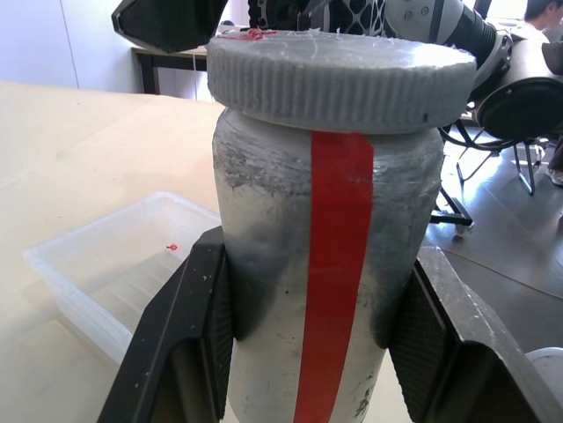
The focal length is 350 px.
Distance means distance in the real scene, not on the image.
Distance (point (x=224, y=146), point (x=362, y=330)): 5 cm
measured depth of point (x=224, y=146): 6 cm
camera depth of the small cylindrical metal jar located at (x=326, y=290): 6 cm
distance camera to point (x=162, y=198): 31 cm
